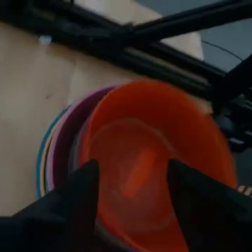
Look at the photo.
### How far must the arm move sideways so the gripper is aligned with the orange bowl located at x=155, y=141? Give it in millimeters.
right 24 mm

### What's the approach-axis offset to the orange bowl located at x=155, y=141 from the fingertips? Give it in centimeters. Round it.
8 cm

